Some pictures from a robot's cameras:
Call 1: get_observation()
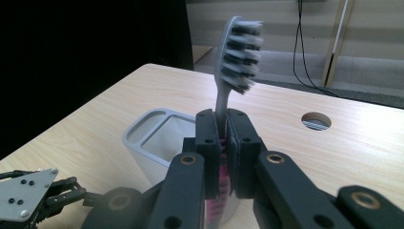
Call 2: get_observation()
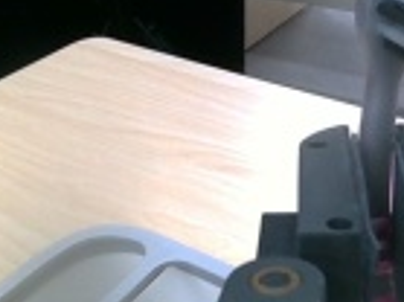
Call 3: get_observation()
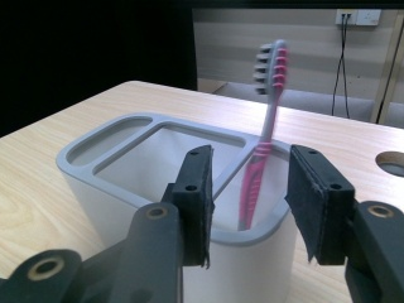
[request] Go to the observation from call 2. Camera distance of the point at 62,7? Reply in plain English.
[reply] Approximately 135.1 cm.
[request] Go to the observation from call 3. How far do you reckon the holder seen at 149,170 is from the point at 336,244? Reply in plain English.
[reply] I get 17.7 cm.
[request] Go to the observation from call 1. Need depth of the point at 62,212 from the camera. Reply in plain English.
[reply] Depth: 32.9 cm.
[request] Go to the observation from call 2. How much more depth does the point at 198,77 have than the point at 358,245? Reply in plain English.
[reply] About 48.1 cm further away.
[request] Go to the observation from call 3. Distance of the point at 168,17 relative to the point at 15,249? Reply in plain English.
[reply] Straight line: 124.0 cm.
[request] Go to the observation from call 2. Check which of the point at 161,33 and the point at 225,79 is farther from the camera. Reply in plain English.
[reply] Looks like the point at 161,33.
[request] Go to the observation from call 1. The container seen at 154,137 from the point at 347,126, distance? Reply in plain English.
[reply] Roughly 33.1 cm.
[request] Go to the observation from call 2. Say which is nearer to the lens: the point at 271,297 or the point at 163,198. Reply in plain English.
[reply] The point at 271,297, it seems.
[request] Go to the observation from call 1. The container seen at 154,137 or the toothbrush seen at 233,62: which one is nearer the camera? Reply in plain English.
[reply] Pretty sure it's the toothbrush.
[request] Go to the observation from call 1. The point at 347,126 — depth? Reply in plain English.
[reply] Looks like 36.3 cm.
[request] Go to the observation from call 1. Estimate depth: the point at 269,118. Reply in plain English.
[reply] It's 41.0 cm away.
